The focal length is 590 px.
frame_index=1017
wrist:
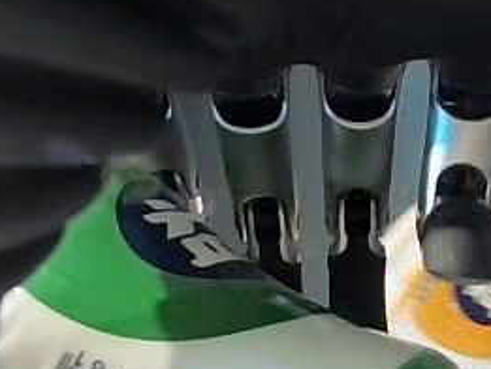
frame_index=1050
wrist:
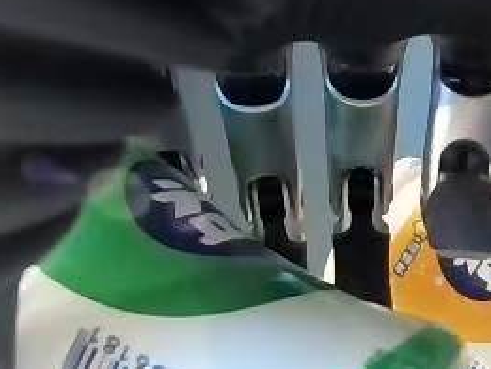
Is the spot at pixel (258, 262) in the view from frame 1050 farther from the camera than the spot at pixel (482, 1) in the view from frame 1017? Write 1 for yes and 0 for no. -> 1
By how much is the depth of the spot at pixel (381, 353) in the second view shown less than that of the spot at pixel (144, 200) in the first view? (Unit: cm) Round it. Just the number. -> 3
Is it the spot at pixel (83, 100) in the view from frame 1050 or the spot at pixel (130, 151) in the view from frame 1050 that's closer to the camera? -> spot at pixel (83, 100) in the view from frame 1050
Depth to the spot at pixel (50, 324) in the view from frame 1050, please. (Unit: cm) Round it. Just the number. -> 9
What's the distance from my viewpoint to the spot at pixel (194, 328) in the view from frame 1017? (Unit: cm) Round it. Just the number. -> 9
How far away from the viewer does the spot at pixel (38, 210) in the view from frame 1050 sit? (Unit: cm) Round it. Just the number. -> 7
